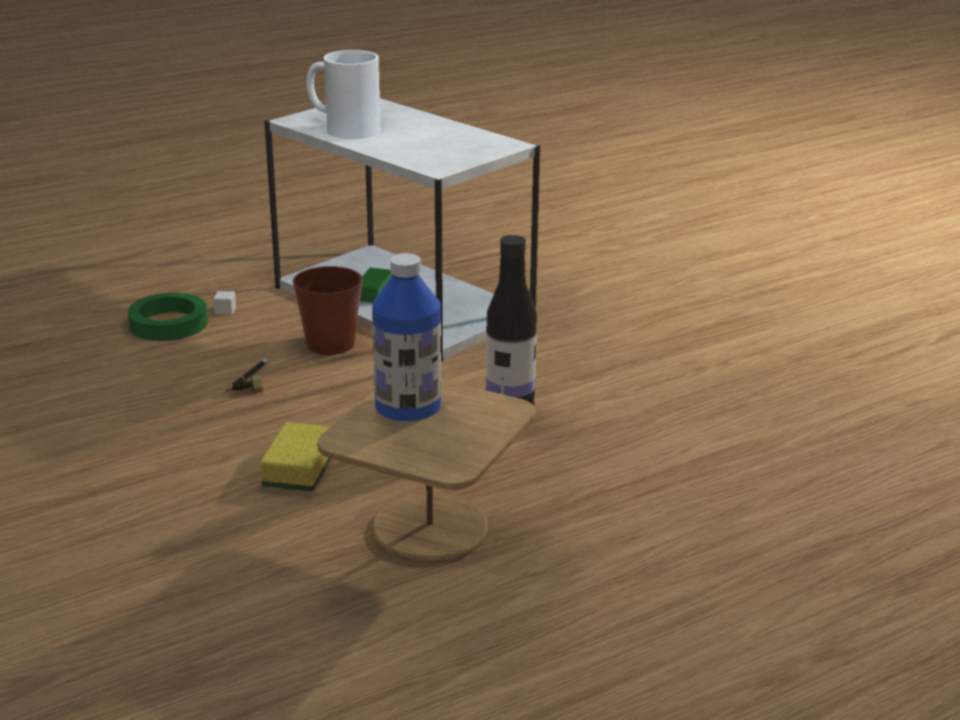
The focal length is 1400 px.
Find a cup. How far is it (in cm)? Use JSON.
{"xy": [328, 307], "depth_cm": 181.3}
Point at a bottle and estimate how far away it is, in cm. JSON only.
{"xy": [406, 344], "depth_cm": 139.9}
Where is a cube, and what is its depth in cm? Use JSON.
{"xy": [224, 303], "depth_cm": 195.7}
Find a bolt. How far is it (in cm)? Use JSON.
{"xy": [250, 384], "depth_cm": 175.8}
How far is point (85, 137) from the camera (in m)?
2.665
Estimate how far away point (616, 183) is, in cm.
245.6
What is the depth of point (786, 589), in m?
1.402
